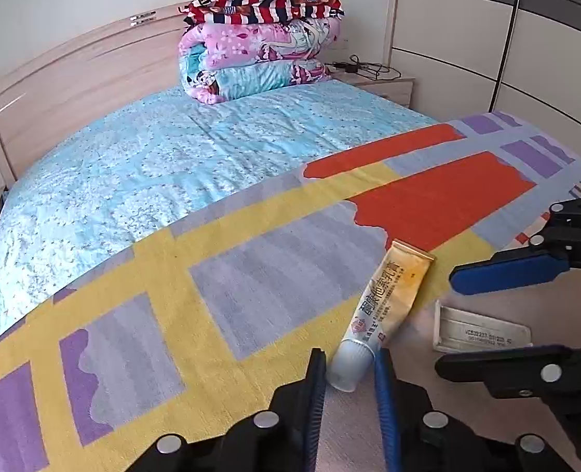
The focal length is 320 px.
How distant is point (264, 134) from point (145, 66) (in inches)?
36.23

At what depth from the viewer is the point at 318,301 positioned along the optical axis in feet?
0.48

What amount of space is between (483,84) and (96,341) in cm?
197.4

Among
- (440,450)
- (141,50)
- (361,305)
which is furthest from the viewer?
(141,50)

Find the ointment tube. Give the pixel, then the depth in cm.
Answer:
[382,312], 13.1 cm

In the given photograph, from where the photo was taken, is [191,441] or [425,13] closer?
[191,441]

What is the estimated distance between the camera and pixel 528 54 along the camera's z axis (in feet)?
3.64

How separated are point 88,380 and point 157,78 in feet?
5.30

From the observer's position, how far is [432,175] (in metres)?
0.22

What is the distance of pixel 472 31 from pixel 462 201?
6.027 ft

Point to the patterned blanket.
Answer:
[133, 341]

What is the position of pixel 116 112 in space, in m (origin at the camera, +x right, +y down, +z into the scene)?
(-0.873, -0.621, 1.312)

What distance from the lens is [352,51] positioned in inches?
71.40

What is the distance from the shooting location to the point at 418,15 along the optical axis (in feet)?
5.15

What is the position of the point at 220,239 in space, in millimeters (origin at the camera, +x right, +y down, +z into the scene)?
(-40, 1, 179)

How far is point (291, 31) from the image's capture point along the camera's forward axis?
112.5 cm

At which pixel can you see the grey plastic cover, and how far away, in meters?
(484, 333), 0.127 meters

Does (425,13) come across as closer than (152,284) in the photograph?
No

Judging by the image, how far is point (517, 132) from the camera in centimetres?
30.7

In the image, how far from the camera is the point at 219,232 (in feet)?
0.60
